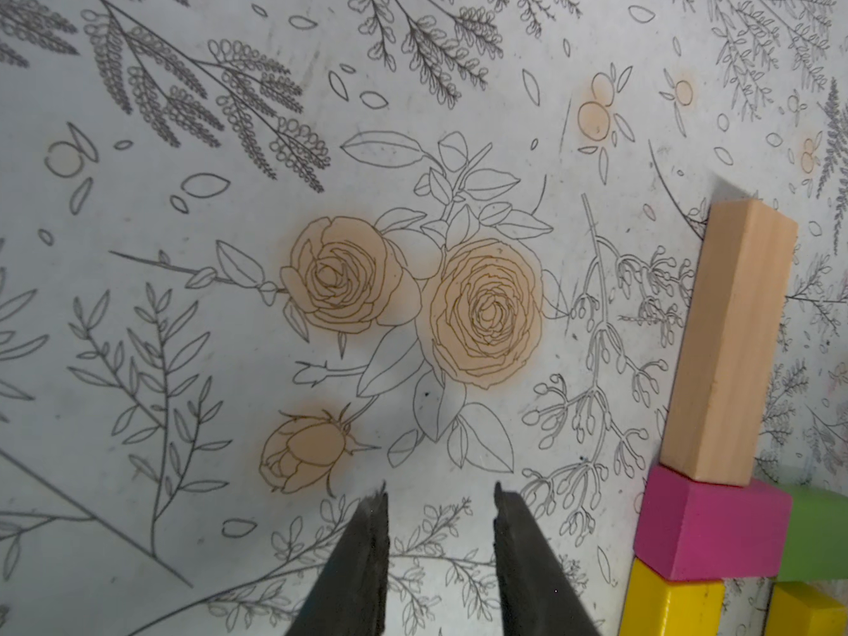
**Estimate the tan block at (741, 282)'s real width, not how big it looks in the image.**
3.1 centimetres

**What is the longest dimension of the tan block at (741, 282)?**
8.7 centimetres

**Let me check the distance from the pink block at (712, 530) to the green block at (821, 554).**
7.6 centimetres

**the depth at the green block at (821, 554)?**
16.8 centimetres

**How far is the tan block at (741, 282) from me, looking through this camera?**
14.0 centimetres

